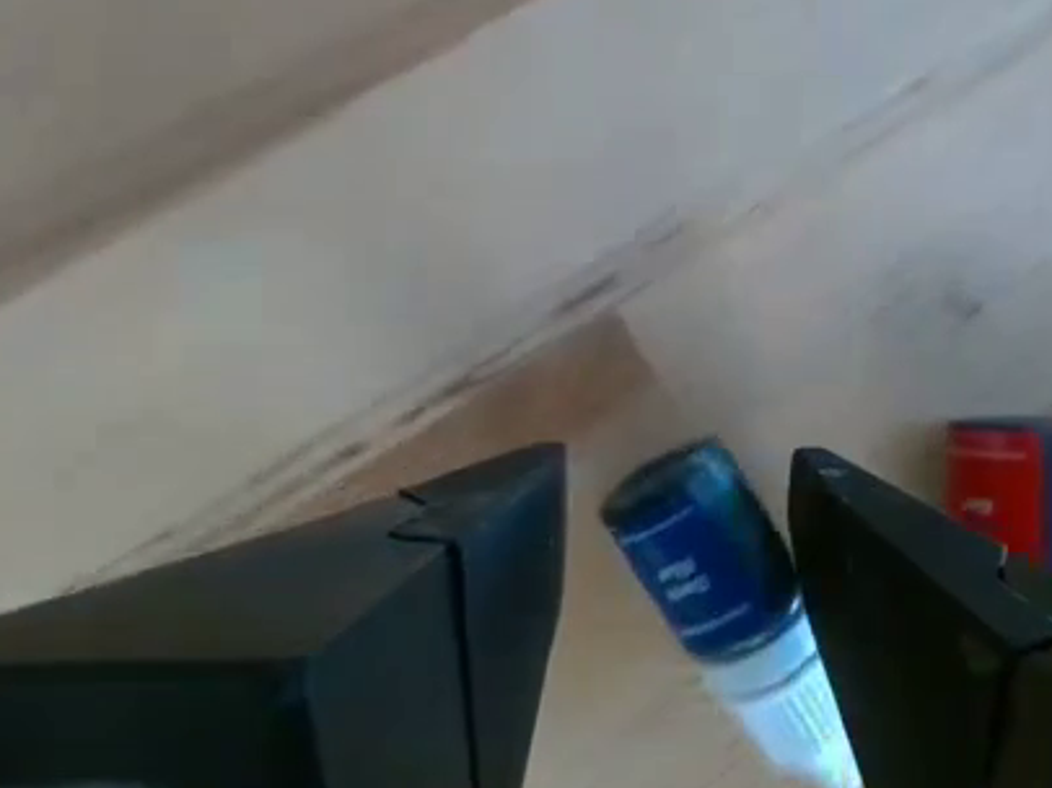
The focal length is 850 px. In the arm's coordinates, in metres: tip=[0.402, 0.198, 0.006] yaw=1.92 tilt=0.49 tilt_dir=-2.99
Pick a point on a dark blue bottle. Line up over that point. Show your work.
Dark blue bottle: pixel (695, 556)
Where the gripper would land: (692, 477)
Gap right in the picture ≈ 0.000 m
Gap up in the picture ≈ -0.009 m
Picture right, in the arm's axes = (cos(yaw), sin(yaw)) = (cos(1.92), sin(1.92)) = (-0.342, 0.940)
Picture up, in the arm's axes = (-sin(yaw), cos(yaw)) = (-0.940, -0.342)
Move = gap right × picture right + gap up × picture up = 0.000 × (-0.342, 0.940) + (-0.009) × (-0.940, -0.342) = (0.008, 0.003) m
Target = tip + move = (0.402, 0.198) + (0.008, 0.003) = (0.410, 0.201) m
Distance to move = √(0.008² + 0.003²) = 0.009 m
Lined up before the move (within 0.02 m)? 0.009 < 0.02, so yes
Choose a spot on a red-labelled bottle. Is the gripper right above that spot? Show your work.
Red-labelled bottle: pixel (1022, 491)
Where the gripper would land: (692, 477)
Gap right in the picture ≈ 0.044 m
Gap up in the picture ≈ -0.002 m
Picture right, in the arm's axes = (cos(yaw), sin(yaw)) = (cos(1.92), sin(1.92)) = (-0.342, 0.940)
Picture up, in the arm's axes = (-sin(yaw), cos(yaw)) = (-0.940, -0.342)
Move = gap right × picture right + gap up × picture up = 0.044 × (-0.342, 0.940) + (-0.002) × (-0.940, -0.342) = (-0.013, 0.042) m
Target = tip + move = (0.402, 0.198) + (-0.013, 0.042) = (0.389, 0.240) m
Distance to move = √((-0.013)² + 0.042²) = 0.044 m
Lined up (within 0.02 m)? 0.044 ≥ 0.02, so no
